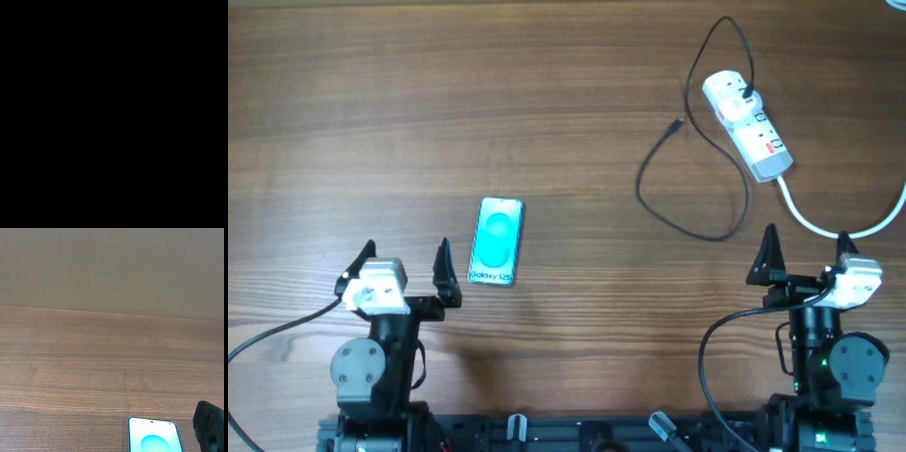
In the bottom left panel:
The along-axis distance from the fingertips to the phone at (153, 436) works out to 113 millimeters.
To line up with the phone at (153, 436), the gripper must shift right.
